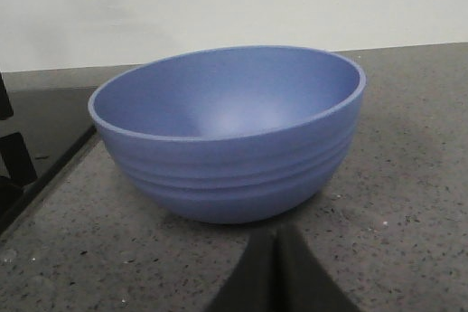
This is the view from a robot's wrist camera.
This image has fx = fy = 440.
What's the light blue bowl near <226, 127>'s width? About 121 millimeters
